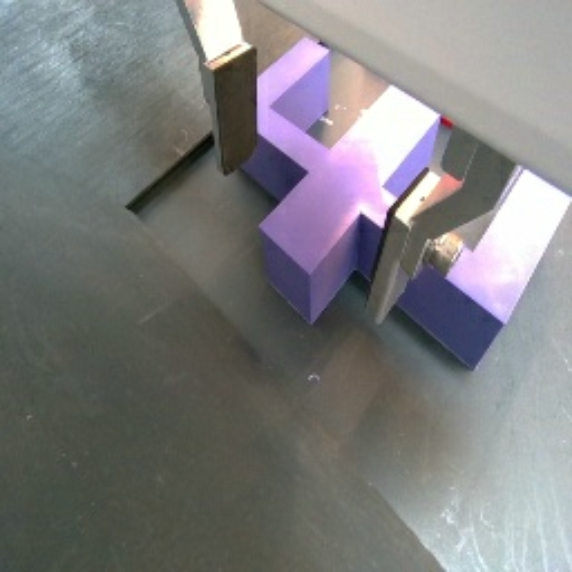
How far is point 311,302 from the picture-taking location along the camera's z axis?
0.502 ft

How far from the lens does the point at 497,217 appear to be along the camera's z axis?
0.471 feet

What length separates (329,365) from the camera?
0.15 meters

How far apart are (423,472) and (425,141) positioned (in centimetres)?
11.8

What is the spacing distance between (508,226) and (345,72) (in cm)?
15.1

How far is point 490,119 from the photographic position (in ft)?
0.20

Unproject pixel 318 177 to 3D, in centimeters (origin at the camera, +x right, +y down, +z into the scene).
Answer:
(1.8, -3.9, 16.2)

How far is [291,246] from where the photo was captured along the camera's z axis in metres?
0.15

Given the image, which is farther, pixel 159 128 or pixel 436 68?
pixel 159 128

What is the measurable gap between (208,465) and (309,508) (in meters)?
0.03

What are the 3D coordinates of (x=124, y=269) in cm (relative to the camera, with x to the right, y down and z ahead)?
(-6.4, -0.6, 14.3)

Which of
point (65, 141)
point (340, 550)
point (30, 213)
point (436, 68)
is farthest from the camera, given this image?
point (65, 141)

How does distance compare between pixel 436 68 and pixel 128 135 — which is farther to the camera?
pixel 128 135

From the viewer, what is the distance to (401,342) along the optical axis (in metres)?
0.16

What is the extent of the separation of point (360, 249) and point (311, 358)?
0.146 ft

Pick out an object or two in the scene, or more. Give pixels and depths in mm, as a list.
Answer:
- dark grey floor [157, 425]: 93 mm

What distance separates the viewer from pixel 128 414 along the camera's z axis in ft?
0.30

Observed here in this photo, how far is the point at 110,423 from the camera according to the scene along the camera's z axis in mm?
86
